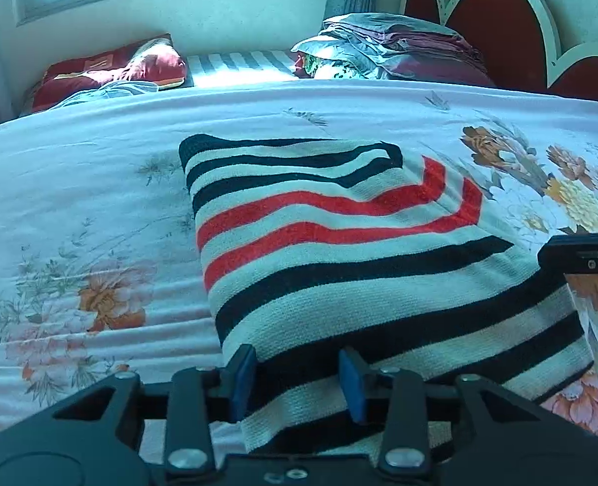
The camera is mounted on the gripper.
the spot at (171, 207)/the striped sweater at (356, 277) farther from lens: spot at (171, 207)
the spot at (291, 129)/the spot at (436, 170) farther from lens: spot at (291, 129)
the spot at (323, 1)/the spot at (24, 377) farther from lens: spot at (323, 1)
